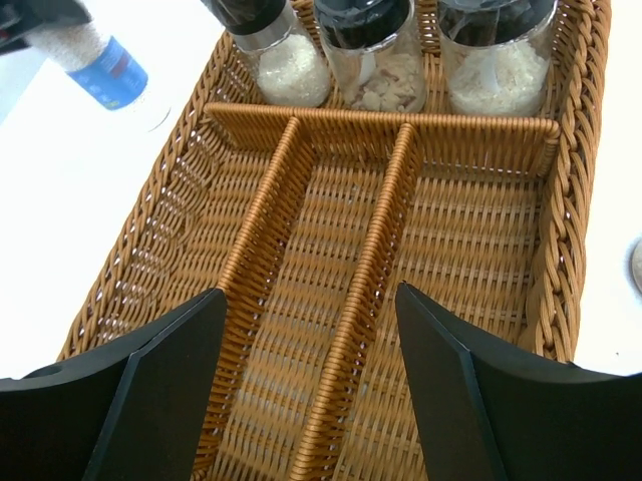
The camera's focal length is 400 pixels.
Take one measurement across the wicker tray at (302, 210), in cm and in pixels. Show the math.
Physical size ≈ 29.5 cm
Edge pixels: (117, 239), (583, 239)
Apparent size = 583 − 117 = 466 px
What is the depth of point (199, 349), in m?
0.118
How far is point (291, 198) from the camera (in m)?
0.301
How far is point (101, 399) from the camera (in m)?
0.067
